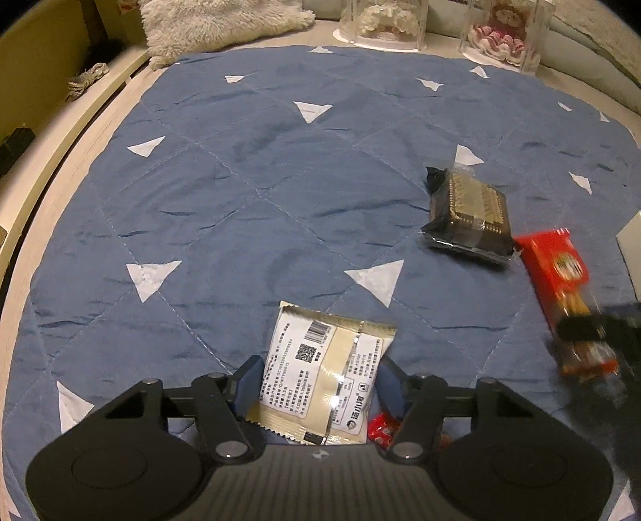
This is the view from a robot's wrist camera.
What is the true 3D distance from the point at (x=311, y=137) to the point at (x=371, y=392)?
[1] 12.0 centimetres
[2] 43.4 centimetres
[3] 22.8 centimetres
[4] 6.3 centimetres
[3] 22.8 centimetres
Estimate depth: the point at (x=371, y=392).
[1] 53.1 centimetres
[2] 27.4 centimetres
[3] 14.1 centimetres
[3] 14.1 centimetres
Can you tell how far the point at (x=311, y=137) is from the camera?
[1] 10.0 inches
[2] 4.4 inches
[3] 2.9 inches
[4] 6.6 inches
[1] 10.0 inches
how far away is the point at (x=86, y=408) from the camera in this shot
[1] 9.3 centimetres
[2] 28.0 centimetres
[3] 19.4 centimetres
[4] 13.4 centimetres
[4] 13.4 centimetres
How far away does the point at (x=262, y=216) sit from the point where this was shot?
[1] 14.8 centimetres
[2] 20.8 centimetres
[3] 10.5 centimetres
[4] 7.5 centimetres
[2] 20.8 centimetres
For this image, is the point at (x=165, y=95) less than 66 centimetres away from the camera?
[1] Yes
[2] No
[1] Yes
